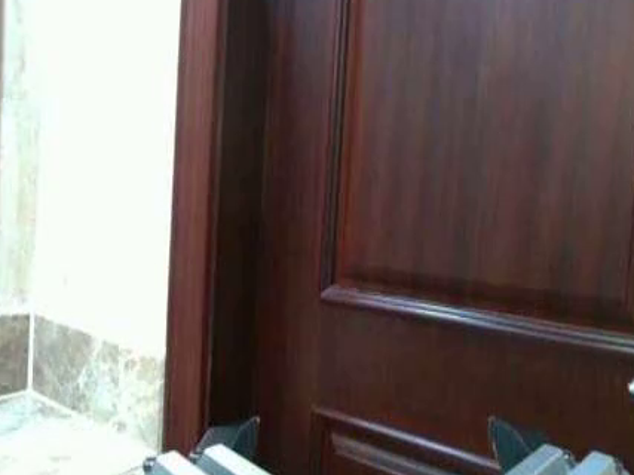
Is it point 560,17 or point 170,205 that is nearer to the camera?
point 560,17

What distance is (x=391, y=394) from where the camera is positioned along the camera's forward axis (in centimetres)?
65.4

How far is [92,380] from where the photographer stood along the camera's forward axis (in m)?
0.818

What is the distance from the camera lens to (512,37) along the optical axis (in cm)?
58.7

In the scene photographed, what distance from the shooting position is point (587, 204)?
1.750ft

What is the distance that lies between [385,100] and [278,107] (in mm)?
181

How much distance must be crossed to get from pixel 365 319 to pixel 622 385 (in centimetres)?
32.1

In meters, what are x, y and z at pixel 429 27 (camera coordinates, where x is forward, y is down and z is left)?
(0.647, -0.210, -0.150)

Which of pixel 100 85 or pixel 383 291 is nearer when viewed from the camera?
pixel 383 291

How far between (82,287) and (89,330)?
6.5cm

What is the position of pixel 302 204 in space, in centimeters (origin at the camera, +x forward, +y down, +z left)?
(74.3, -3.8, 2.3)

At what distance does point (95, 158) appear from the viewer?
86.9 centimetres

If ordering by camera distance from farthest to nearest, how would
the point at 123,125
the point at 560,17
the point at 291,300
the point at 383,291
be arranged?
1. the point at 123,125
2. the point at 291,300
3. the point at 383,291
4. the point at 560,17

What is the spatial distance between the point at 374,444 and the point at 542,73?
1.380 ft

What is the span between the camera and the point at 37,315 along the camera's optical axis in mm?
917

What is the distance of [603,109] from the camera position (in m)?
0.528

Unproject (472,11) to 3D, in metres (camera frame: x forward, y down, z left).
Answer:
(0.615, -0.216, -0.198)

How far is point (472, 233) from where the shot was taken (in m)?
0.604

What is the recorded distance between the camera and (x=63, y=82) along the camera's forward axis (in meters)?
0.933

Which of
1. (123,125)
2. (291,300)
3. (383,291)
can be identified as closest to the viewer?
(383,291)

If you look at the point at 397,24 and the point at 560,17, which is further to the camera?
the point at 397,24

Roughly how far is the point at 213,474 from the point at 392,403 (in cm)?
53.9

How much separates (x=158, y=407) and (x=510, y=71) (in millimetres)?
605
